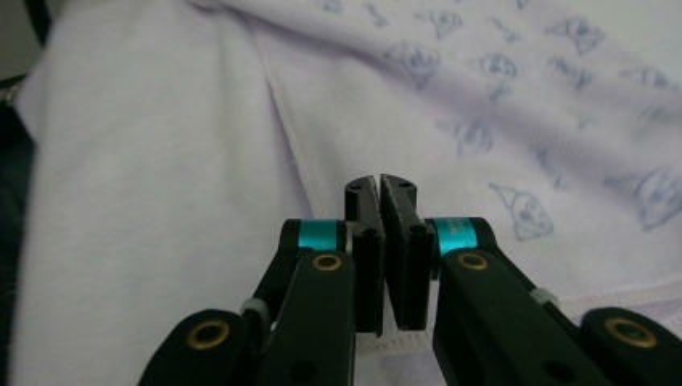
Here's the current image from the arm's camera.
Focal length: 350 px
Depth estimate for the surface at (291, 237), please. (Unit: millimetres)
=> 87 mm.
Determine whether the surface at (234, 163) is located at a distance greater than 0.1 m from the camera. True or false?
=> True.
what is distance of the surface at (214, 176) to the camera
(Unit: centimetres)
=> 18.2 cm.
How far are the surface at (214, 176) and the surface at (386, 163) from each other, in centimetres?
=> 8.9 cm.
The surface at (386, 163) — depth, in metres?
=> 0.170 m.
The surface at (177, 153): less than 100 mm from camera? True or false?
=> False.
